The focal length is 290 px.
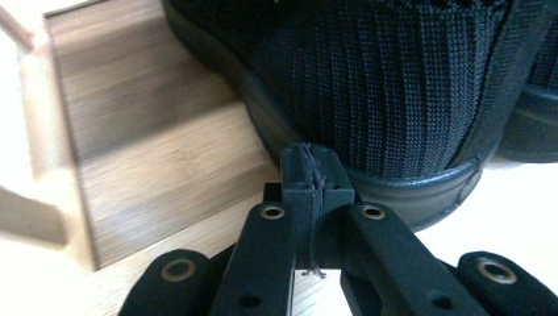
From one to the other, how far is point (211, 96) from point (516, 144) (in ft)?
0.528

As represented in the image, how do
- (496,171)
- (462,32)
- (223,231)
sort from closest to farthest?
(462,32)
(223,231)
(496,171)

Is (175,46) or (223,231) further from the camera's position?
(175,46)

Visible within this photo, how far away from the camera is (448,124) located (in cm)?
9.8

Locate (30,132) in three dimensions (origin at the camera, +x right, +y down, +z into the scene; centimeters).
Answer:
(-13.6, -1.4, 15.6)

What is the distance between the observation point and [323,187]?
79 millimetres

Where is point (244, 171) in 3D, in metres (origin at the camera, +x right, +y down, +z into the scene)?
(-0.018, 0.007, 0.145)

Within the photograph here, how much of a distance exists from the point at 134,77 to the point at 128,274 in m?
0.116

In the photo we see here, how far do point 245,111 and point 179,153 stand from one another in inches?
1.69

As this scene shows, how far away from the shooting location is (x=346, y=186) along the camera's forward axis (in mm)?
79

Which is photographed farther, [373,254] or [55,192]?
[55,192]

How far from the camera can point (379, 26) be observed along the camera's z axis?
0.285ft

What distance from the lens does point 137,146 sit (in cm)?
15.3

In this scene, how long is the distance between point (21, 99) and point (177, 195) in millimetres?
122

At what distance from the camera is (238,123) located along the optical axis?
0.524 ft

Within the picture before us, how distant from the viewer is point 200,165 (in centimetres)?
14.8

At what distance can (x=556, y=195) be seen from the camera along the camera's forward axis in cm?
14.4
